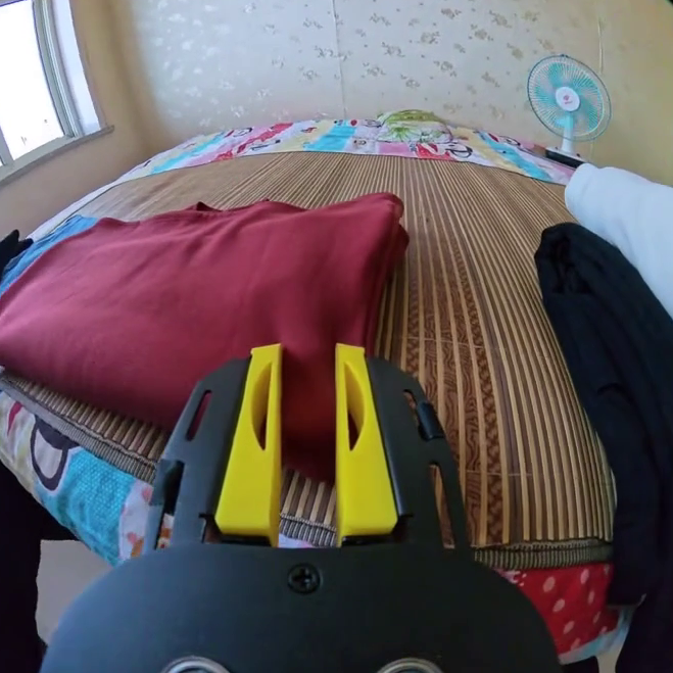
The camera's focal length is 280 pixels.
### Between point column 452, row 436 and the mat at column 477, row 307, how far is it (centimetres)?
In the real scene, the mat at column 477, row 307 and point column 452, row 436 are separated by 14.1 centimetres, point to point.

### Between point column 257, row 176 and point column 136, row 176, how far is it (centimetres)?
In the real scene, point column 136, row 176 and point column 257, row 176 are separated by 79.8 centimetres, point to point.

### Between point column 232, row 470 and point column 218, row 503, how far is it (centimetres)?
In the real scene, point column 218, row 503 and point column 232, row 470 are separated by 1.0 centimetres, point to point.

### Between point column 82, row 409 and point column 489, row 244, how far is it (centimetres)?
In the real scene, point column 489, row 244 and point column 82, row 409 are separated by 49.4 centimetres, point to point.

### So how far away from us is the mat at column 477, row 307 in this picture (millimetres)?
The camera sees the mat at column 477, row 307 at a depth of 257 millimetres.

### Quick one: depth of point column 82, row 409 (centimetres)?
The estimated depth of point column 82, row 409 from the camera is 17.2 centimetres.

